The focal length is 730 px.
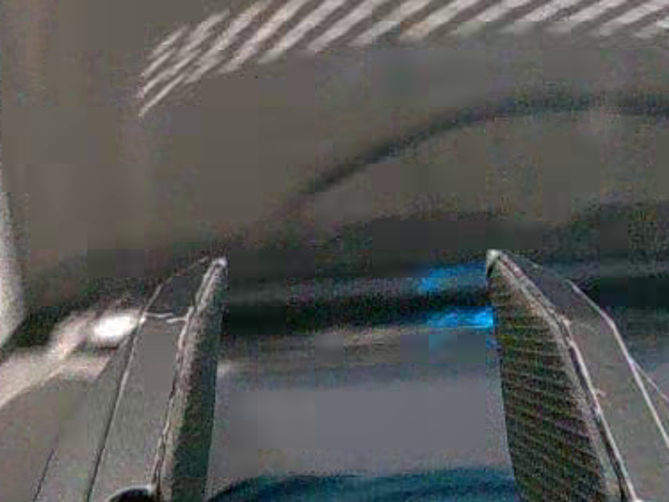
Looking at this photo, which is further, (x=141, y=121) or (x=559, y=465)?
(x=141, y=121)

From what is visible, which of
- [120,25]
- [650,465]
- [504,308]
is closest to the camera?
[650,465]

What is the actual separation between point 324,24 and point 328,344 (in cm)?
16.1

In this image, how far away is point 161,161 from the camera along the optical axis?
0.35m

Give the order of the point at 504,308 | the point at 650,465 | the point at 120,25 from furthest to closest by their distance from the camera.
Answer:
the point at 120,25 → the point at 504,308 → the point at 650,465

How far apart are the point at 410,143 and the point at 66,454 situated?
0.30m

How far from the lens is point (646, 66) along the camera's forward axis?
349mm

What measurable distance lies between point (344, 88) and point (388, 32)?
0.109 feet

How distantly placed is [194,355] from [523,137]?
30.3cm

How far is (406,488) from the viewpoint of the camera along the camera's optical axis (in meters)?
0.42

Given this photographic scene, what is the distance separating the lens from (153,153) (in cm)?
35.4

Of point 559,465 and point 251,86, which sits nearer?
point 559,465

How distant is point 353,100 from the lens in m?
0.35

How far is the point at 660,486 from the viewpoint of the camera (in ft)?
0.23

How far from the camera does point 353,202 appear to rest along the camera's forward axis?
368 mm

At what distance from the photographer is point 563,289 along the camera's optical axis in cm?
9.7

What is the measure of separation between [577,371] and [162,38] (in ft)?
0.97

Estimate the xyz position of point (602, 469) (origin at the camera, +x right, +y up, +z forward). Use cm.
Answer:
(2.5, -2.1, 7.4)

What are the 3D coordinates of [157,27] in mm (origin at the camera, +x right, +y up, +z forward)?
(-84, 107, 332)

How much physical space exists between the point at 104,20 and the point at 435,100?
0.539ft

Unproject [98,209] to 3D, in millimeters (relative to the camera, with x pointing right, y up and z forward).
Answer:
(-125, 22, 372)

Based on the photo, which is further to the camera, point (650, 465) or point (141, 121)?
point (141, 121)

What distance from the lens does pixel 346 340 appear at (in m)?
0.38
